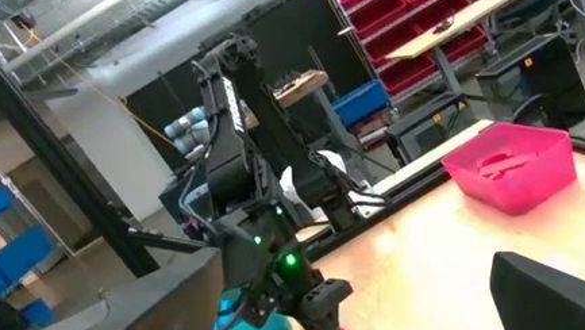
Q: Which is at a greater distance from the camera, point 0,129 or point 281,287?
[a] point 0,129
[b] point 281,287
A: [a]
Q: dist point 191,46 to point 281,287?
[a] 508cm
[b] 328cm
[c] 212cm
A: [a]
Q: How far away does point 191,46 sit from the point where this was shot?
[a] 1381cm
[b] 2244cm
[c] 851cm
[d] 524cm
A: [d]
